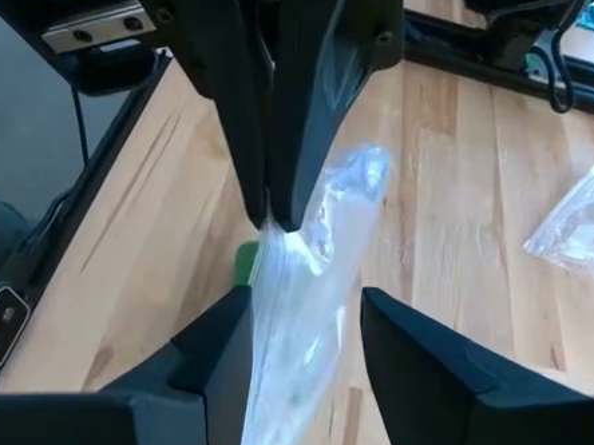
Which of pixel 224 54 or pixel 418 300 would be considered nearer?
pixel 224 54

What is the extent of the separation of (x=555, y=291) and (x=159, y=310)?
0.339 m

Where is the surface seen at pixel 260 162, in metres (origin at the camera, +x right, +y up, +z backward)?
(-0.010, 0.016, -0.114)

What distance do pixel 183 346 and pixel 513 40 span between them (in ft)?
1.772

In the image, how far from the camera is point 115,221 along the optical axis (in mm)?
339

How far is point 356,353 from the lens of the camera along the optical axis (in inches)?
12.78

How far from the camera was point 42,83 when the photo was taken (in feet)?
4.355

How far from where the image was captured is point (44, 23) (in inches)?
5.47

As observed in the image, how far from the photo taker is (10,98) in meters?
1.275

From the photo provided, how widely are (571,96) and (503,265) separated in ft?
0.807

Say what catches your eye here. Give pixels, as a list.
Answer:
- clear bag [278, 231]

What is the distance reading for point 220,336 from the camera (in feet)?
0.248

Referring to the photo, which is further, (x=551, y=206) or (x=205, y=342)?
(x=551, y=206)

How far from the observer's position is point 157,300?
0.313m

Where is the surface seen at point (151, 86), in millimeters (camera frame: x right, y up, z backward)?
(-145, 136, -424)

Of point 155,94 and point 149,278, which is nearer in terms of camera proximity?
point 149,278

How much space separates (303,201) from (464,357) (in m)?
0.066

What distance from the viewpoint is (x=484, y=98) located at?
0.523m
